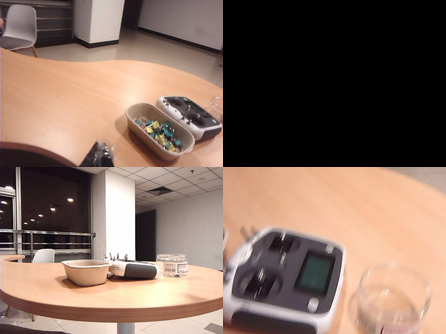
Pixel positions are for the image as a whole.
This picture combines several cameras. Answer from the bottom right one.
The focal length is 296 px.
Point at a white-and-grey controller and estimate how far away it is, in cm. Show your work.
Position in the image: (282, 278)
Opposite edges: (224, 271), (339, 293)
Apparent size = √((339 - 224)² + (293 - 271)²) = 117 px
True size ≈ 14.7 cm
Distance = focal length × true size / apparent size = 296 × 14.7 / 117 = 37.2 cm
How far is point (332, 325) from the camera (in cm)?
40.2
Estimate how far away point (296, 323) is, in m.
0.356
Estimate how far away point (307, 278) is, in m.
0.400
